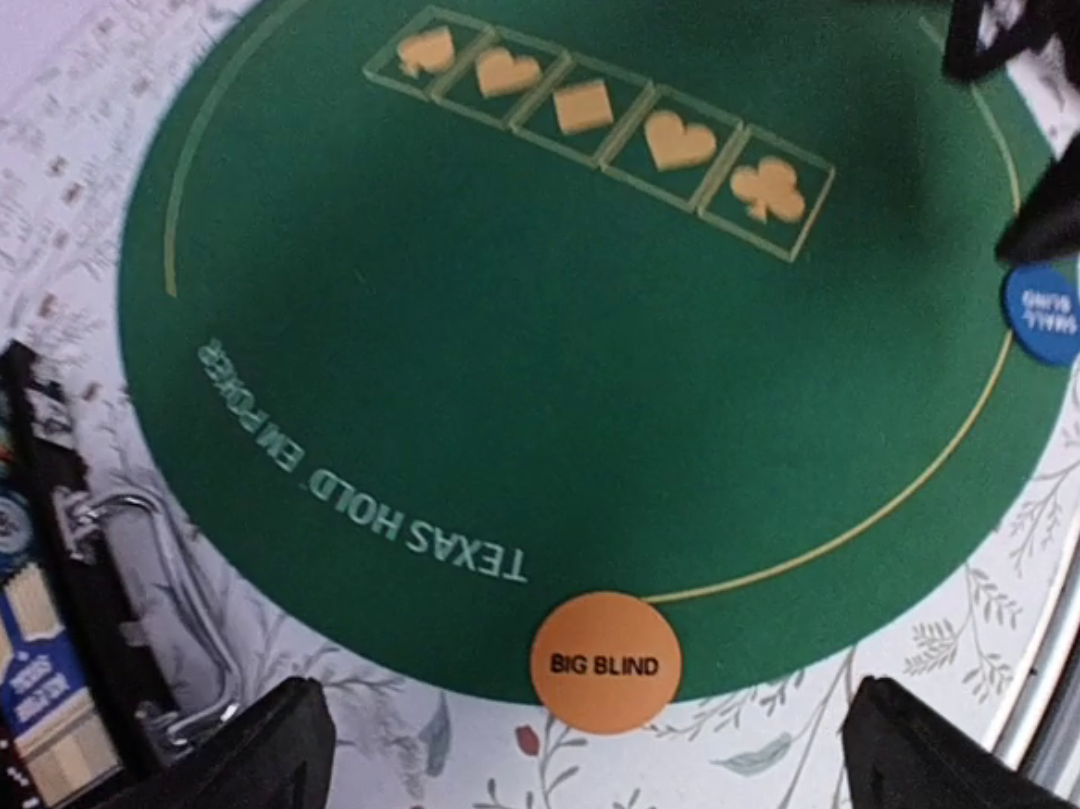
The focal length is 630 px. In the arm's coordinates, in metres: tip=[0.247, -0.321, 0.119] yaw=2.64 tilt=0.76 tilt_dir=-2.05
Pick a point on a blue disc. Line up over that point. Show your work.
Blue disc: pixel (1042, 302)
Spot straight below the gripper: (592, 660)
Offset right in the picture: about 0.197 m
Offset up in the picture: about 0.131 m
Picture right, in the arm's axes = (cos(yaw), sin(yaw)) = (cos(2.64), sin(2.64)) = (-0.877, 0.481)
Picture up, in the arm's axes = (-sin(yaw), cos(yaw)) = (-0.481, -0.877)
Move = offset right * picture right + offset up * picture up = 0.197 * (-0.877, 0.481) + 0.131 * (-0.481, -0.877) = (-0.236, -0.020) m
Goal = tip + move = (0.247, -0.321) + (-0.236, -0.020) = (0.011, -0.341) m
Length of the move = sqrt((-0.236)^2 + (-0.020)^2) = 0.237 m
Lined up already (within 0.02 m)? 0.237 >= 0.02, so no
